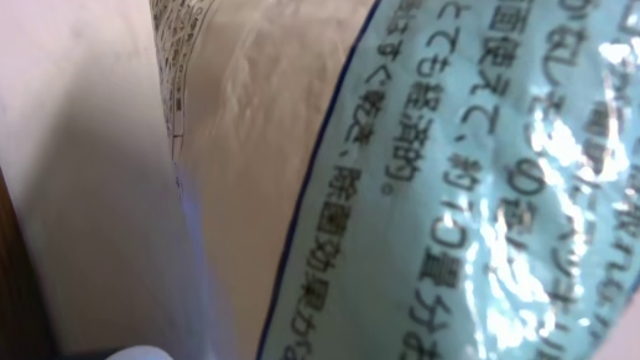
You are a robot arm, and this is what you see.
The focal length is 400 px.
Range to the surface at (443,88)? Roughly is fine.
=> Roughly 0.07 meters from the viewpoint.
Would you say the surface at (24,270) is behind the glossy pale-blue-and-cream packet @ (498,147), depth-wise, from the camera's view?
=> yes
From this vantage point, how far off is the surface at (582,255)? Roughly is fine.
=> Estimated at 0.06 meters.
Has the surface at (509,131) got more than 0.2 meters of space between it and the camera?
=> no
